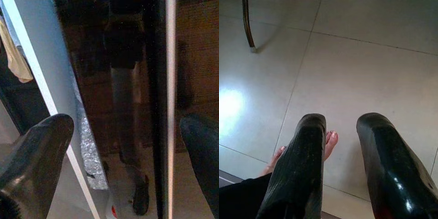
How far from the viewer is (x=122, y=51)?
0.314 ft

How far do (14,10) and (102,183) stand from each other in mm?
385

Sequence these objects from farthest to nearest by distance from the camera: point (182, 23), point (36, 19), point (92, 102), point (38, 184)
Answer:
1. point (36, 19)
2. point (92, 102)
3. point (182, 23)
4. point (38, 184)

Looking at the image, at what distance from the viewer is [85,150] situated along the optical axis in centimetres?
43.9

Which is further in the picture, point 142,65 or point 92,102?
point 92,102

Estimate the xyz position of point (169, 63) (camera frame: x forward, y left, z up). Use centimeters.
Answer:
(8.6, -2.8, 2.1)

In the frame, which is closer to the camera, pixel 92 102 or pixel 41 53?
pixel 92 102

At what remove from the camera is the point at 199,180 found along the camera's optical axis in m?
0.083

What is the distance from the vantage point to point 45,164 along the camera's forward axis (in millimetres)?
66

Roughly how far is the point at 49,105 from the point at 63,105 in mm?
36

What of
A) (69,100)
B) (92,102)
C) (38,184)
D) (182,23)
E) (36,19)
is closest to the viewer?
(38,184)

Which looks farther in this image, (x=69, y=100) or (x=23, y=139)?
(x=69, y=100)

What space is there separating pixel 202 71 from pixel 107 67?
51 mm

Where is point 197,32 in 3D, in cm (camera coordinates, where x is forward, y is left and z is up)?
(8.7, -4.2, 3.7)

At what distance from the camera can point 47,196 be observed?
0.069 meters

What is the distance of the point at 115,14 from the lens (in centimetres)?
8.6

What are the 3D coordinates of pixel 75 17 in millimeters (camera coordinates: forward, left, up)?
(89, 16, 44)

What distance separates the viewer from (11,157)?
0.201ft

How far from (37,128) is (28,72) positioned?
0.827m

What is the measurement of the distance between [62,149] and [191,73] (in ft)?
0.254

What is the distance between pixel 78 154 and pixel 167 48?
0.414 meters

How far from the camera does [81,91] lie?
0.115m

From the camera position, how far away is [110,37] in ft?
0.303
